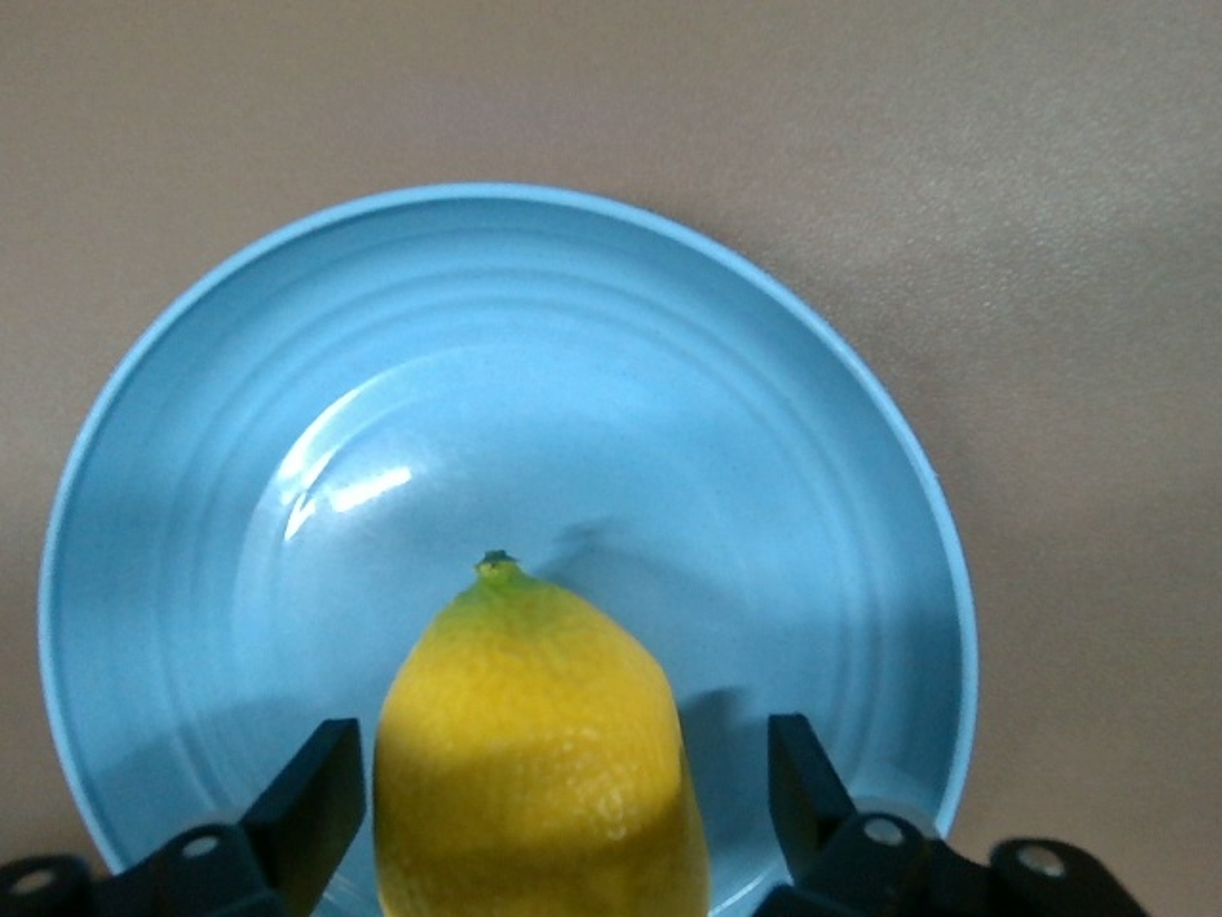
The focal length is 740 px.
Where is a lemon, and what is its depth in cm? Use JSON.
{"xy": [531, 782], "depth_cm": 11.6}
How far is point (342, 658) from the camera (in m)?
0.174
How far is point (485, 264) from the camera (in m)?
0.152
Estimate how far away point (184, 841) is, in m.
0.104
